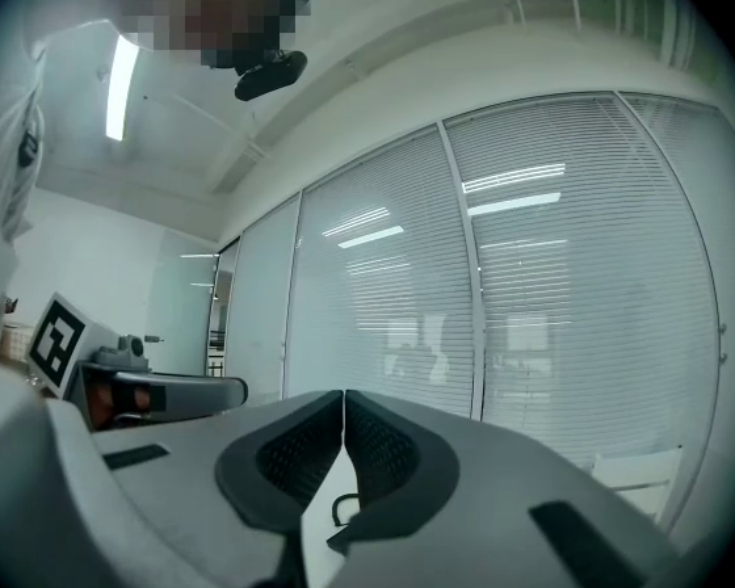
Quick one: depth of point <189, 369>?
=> Approx. 1997 mm.
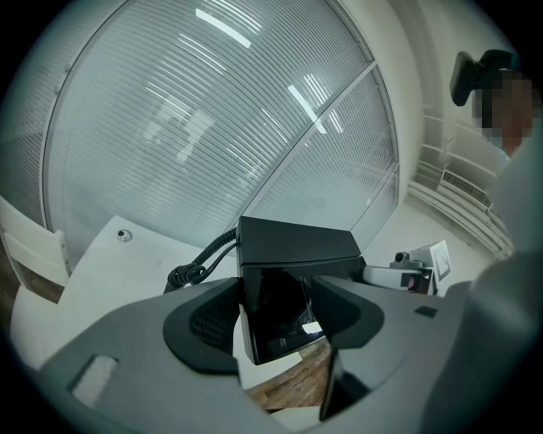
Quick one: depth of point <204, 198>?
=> Approx. 526 mm.
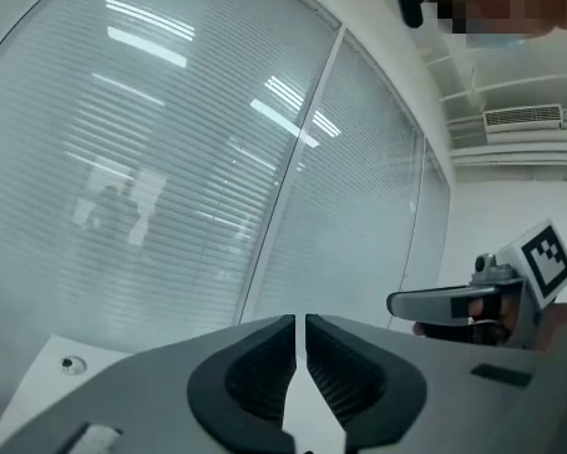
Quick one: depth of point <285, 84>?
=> Approx. 590 mm.
